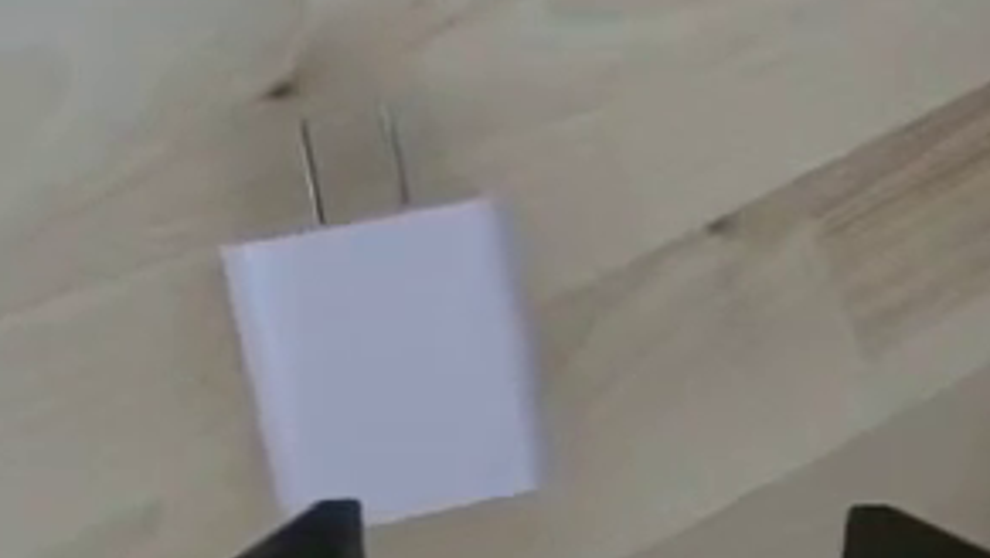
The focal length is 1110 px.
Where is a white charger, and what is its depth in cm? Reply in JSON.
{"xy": [386, 362], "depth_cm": 15.1}
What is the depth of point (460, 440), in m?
0.155
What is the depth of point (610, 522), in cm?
18.8
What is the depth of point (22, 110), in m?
0.162
